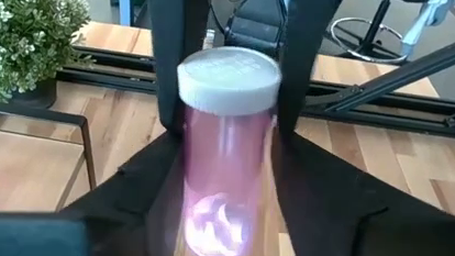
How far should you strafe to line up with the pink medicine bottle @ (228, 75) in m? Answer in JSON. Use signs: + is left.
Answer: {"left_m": 0.004}
